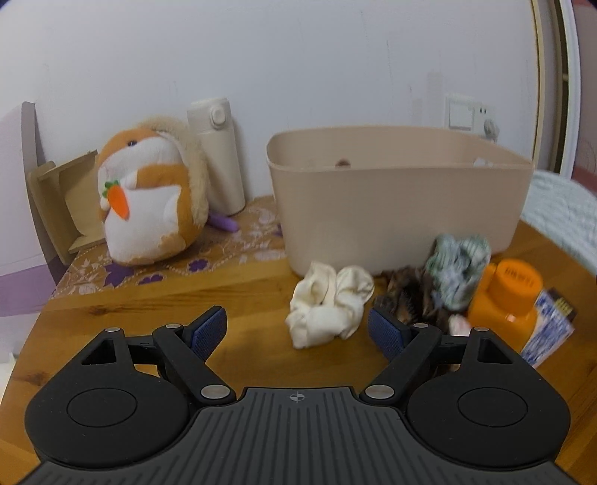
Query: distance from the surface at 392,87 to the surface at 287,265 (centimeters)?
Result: About 37.9 cm
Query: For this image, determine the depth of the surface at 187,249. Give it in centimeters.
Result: About 34.9 cm
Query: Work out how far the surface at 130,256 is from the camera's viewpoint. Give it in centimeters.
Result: About 28.3 cm
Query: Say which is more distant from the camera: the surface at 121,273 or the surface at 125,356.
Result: The surface at 121,273
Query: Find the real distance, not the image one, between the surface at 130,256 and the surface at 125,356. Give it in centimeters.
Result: About 25.6 cm
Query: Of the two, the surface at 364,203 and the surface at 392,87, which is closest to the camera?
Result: The surface at 364,203
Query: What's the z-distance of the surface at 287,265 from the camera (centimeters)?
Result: About 30.4 cm
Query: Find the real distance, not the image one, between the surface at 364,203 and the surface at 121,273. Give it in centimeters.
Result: About 30.9 cm
